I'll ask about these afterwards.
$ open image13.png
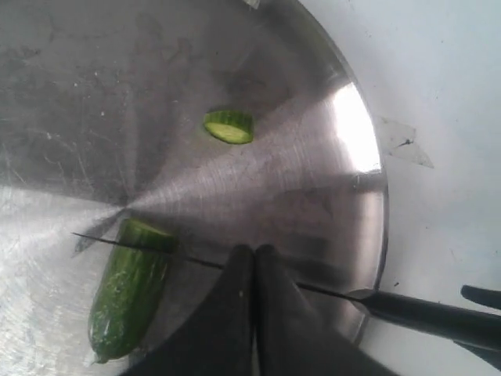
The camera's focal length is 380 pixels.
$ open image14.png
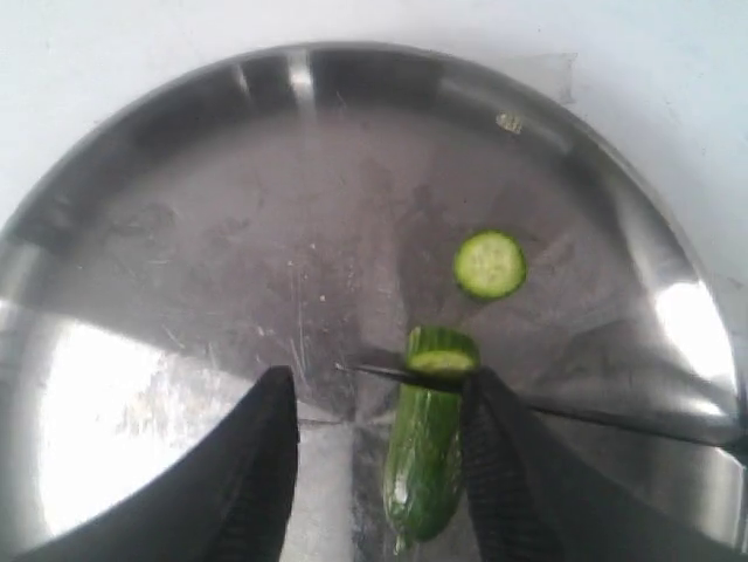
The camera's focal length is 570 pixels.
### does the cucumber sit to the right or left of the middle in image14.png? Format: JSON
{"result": "right"}

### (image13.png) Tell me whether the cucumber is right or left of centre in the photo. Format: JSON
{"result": "left"}

